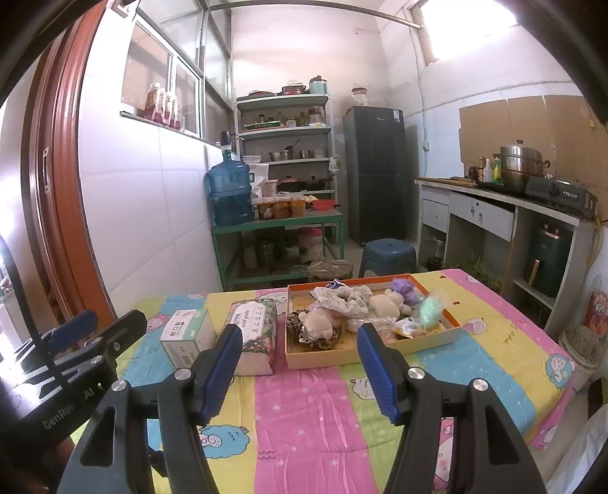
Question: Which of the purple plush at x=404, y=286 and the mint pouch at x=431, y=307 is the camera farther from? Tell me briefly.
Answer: It's the purple plush.

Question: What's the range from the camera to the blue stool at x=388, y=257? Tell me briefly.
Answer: That's 1.14 meters.

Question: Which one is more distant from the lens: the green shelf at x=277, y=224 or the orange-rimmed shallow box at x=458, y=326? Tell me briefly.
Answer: The green shelf, I'd say.

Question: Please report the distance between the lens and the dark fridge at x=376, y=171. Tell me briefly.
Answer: Maybe 2.10 meters.

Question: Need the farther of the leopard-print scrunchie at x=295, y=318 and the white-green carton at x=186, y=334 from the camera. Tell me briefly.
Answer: I think the leopard-print scrunchie.

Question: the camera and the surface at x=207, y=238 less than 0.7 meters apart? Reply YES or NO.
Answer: NO

